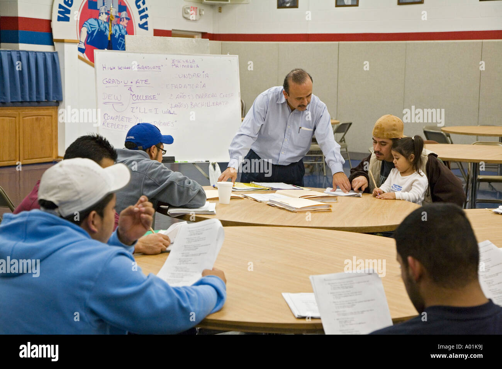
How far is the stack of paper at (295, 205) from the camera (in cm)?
290.4
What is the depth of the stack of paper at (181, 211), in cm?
274.6
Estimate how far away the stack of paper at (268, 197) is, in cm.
316.4
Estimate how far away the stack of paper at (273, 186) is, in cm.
359.6
